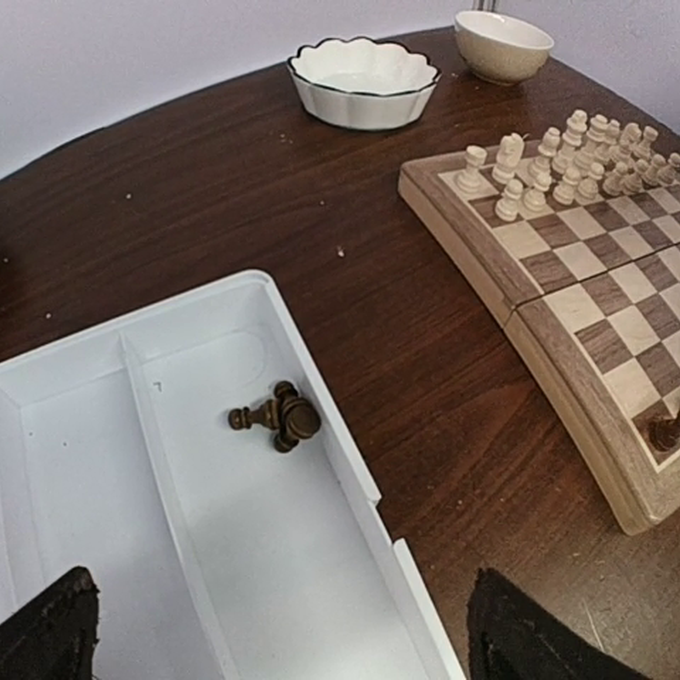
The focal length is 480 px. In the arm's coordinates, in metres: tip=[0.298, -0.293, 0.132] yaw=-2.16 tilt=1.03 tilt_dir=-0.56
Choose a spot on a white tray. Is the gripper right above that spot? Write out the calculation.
White tray: at (242, 560)
Going straight down, the gripper lands at: (295, 623)
Gap right in the picture ≈ -0.024 m
Gap up in the picture ≈ 0.029 m
Picture right, in the arm's axes = (cos(yaw), sin(yaw)) = (cos(-2.16), sin(-2.16)) = (-0.556, -0.831)
Picture up, in the arm's axes = (-sin(yaw), cos(yaw)) = (0.831, -0.556)
Move = gap right × picture right + gap up × picture up = -0.024 × (-0.556, -0.831) + 0.029 × (0.831, -0.556) = (0.037, 0.004) m
Target = tip + move = (0.298, -0.293) + (0.037, 0.004) = (0.335, -0.289) m
Distance to move = √(0.037² + 0.004²) = 0.037 m
Lined up (within 0.02 m)? 0.037 ≥ 0.02, so no
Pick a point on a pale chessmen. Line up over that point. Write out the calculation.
Pale chessmen: at (469, 180)
Going straight down, the gripper lands at: (295, 623)
Gap right in the picture ≈ 0.124 m
Gap up in the picture ≈ 0.257 m
Picture right, in the arm's axes = (cos(yaw), sin(yaw)) = (cos(-2.16), sin(-2.16)) = (-0.556, -0.831)
Picture up, in the arm's axes = (-sin(yaw), cos(yaw)) = (0.831, -0.556)
Move = gap right × picture right + gap up × picture up = 0.124 × (-0.556, -0.831) + 0.257 × (0.831, -0.556) = (0.145, -0.246) m
Target = tip + move = (0.298, -0.293) + (0.145, -0.246) = (0.443, -0.539) m
Distance to move = √(0.145² + (-0.246)²) = 0.286 m
Lined up before the move (within 0.02 m)? 0.286 ≥ 0.02, so no
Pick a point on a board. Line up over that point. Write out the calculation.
Board: at (601, 286)
Going straight down, the gripper lands at: (295, 623)
Gap right in the picture ≈ 0.196 m
Gap up in the picture ≈ 0.169 m
Picture right, in the arm's axes = (cos(yaw), sin(yaw)) = (cos(-2.16), sin(-2.16)) = (-0.556, -0.831)
Picture up, in the arm's axes = (-sin(yaw), cos(yaw)) = (0.831, -0.556)
Move = gap right × picture right + gap up × picture up = 0.196 × (-0.556, -0.831) + 0.169 × (0.831, -0.556) = (0.031, -0.257) m
Target = tip + move = (0.298, -0.293) + (0.031, -0.257) = (0.329, -0.550) m
Distance to move = √(0.031² + (-0.257)²) = 0.259 m
Lined up before the move (within 0.02 m)? 0.259 ≥ 0.02, so no
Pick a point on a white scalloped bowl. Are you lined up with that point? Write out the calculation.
White scalloped bowl: at (366, 98)
Going straight down, the gripper lands at: (295, 623)
Gap right in the picture ≈ 0.063 m
Gap up in the picture ≈ 0.359 m
Picture right, in the arm's axes = (cos(yaw), sin(yaw)) = (cos(-2.16), sin(-2.16)) = (-0.556, -0.831)
Picture up, in the arm's axes = (-sin(yaw), cos(yaw)) = (0.831, -0.556)
Move = gap right × picture right + gap up × picture up = 0.063 × (-0.556, -0.831) + 0.359 × (0.831, -0.556) = (0.263, -0.252) m
Target = tip + move = (0.298, -0.293) + (0.263, -0.252) = (0.561, -0.545) m
Distance to move = √(0.263² + (-0.252)²) = 0.364 m
Lined up (within 0.02 m)? 0.364 ≥ 0.02, so no
